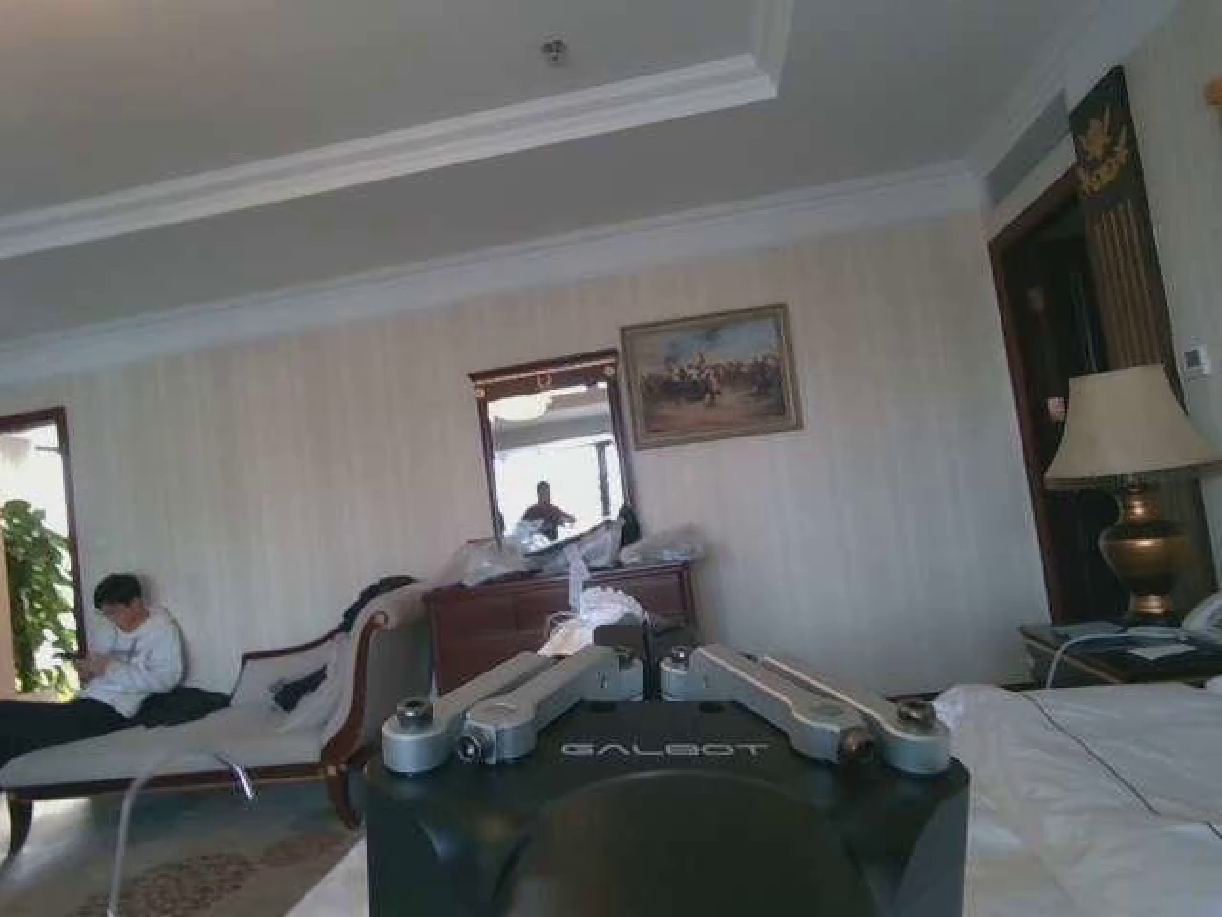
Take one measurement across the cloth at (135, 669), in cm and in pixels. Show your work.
Actual size ≈ 59.1 cm
Endpoints: (124, 714), (151, 607)
Size in pixels = √((151 - 124)² + (714 - 607)²) = 110 px
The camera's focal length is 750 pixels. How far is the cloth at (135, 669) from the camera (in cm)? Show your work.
Depth = focal length · actual size / size in pixels = 750 · 59.1 / 110 = 403.0 cm
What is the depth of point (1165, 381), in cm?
205.3
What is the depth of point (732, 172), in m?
3.250
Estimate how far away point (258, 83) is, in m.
2.380
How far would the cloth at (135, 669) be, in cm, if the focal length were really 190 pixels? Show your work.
Depth = focal length · actual size / size in pixels = 190 · 59.1 / 110 = 102.1 cm
